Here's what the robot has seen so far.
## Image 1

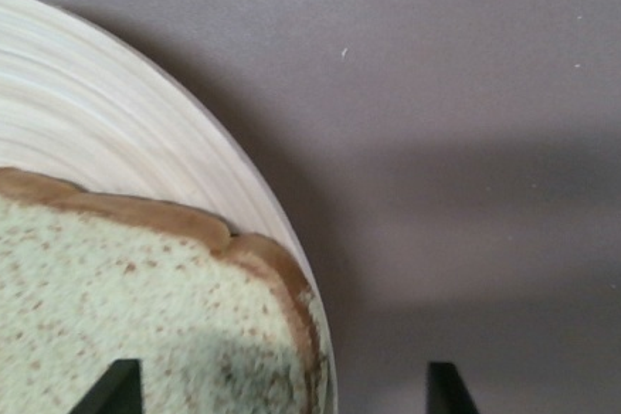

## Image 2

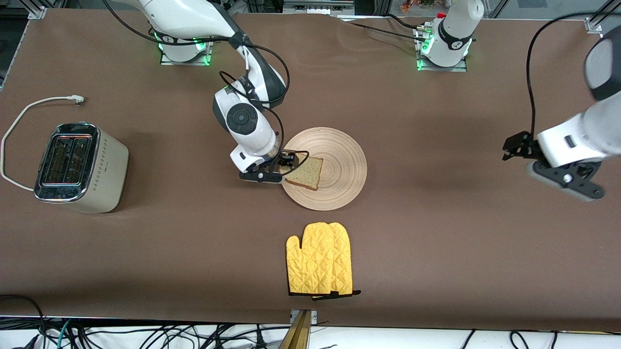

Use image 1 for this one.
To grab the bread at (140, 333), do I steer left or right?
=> left
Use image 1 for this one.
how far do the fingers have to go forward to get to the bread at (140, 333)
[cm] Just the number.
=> 3
